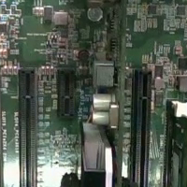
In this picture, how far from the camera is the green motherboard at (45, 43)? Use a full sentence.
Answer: The green motherboard at (45, 43) is at a depth of 19.7cm.
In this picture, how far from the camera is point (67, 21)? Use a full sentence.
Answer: Point (67, 21) is at a depth of 19.6cm.
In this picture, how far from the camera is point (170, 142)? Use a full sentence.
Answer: Point (170, 142) is at a depth of 20.9cm.
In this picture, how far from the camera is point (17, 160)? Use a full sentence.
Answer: Point (17, 160) is at a depth of 20.5cm.
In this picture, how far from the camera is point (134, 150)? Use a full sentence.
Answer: Point (134, 150) is at a depth of 20.7cm.
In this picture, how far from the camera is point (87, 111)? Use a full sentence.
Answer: Point (87, 111) is at a depth of 20.4cm.
